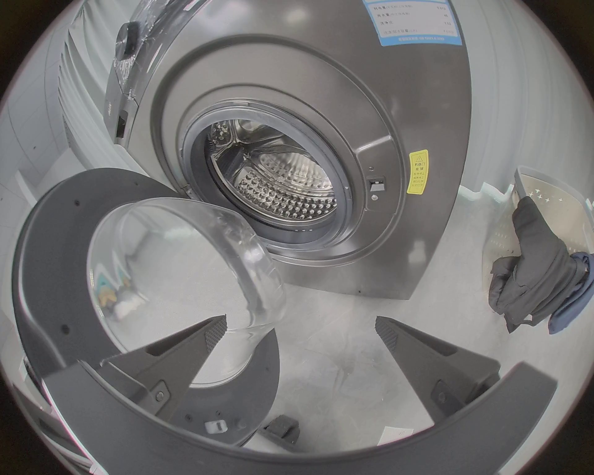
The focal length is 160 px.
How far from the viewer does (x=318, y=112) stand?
12.9cm

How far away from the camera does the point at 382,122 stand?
0.113 m

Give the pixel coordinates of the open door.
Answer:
[61, 259]

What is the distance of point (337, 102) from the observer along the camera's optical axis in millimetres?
115

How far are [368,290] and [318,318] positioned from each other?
0.736ft

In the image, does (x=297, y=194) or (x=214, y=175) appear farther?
(x=297, y=194)

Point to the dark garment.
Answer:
(535, 272)

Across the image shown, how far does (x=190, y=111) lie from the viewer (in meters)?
0.155

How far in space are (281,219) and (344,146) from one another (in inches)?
11.77

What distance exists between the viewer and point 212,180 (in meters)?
0.332

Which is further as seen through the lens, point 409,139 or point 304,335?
point 304,335

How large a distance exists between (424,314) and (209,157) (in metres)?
0.725

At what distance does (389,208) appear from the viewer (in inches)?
7.43

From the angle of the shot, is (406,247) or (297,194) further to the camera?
(297,194)

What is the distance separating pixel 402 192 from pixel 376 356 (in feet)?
1.603

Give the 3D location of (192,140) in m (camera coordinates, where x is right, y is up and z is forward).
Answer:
(-0.155, 0.143, 0.191)

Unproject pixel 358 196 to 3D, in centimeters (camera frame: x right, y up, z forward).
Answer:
(7.8, 5.2, 19.5)

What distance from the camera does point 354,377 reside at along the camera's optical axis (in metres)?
0.375

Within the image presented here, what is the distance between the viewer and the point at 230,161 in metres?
0.459

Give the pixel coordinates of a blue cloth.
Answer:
(578,297)
